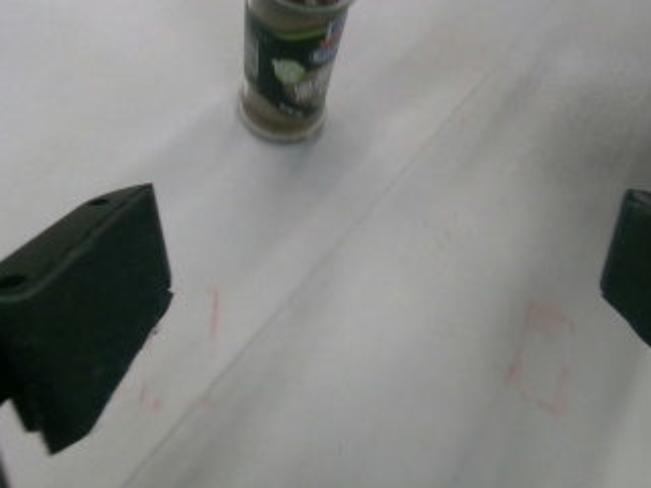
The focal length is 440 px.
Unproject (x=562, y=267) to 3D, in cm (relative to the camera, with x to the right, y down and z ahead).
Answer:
(11.8, 1.2, 21.1)

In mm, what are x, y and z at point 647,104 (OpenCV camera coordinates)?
(215, -93, 277)

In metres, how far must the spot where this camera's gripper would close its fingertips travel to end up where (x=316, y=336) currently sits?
0.082

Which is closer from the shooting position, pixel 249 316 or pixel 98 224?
pixel 98 224

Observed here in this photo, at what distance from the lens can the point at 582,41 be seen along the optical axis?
0.292 metres

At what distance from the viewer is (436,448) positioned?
165 mm

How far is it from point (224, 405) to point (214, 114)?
13.0 centimetres

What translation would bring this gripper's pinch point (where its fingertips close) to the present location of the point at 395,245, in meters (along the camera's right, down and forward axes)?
(0.019, 0.005, 0.092)

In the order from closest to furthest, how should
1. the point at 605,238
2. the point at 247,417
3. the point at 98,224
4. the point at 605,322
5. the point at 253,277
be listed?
the point at 98,224, the point at 247,417, the point at 253,277, the point at 605,322, the point at 605,238

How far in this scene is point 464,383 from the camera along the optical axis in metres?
0.178

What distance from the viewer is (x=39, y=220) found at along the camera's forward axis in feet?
0.581

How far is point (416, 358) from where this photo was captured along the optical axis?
179 mm

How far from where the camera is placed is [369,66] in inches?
9.59

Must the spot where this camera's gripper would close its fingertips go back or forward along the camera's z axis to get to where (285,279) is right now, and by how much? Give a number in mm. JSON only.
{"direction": "forward", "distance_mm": 77}

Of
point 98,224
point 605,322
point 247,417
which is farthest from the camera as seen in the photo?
point 605,322

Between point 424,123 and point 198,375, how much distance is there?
0.542ft

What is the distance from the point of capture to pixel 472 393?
0.177m

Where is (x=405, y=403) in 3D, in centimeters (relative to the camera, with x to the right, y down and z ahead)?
(3.2, 6.2, 17.0)

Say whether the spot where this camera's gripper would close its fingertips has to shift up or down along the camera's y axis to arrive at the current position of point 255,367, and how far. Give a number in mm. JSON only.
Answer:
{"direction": "down", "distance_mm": 51}

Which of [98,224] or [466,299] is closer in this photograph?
[98,224]

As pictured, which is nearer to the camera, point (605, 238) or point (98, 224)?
point (98, 224)

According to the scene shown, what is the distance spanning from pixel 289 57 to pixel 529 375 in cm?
16.3

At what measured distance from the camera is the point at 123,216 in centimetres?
7.2

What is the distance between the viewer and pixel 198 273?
179 mm

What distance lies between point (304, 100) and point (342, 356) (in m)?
0.107

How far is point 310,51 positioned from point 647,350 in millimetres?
204

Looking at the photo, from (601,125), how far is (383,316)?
0.194 m
